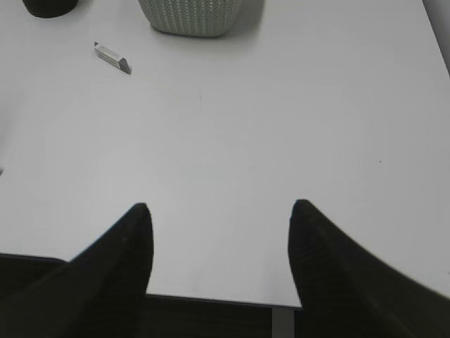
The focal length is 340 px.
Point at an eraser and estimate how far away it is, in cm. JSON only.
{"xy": [112, 58], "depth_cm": 43.9}
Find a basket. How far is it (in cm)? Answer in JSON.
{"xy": [192, 15], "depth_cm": 44.2}
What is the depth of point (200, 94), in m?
0.43
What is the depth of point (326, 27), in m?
0.49
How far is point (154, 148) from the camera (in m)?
0.39
